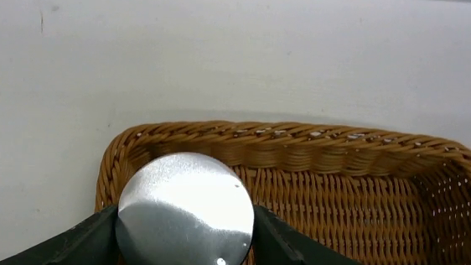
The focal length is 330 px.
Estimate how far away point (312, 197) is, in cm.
28.7
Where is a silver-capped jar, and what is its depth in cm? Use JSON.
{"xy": [181, 197], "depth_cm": 12.8}
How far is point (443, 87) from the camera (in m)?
0.331
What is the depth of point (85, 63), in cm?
32.2
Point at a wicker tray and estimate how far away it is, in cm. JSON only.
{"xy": [328, 142], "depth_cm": 24.8}
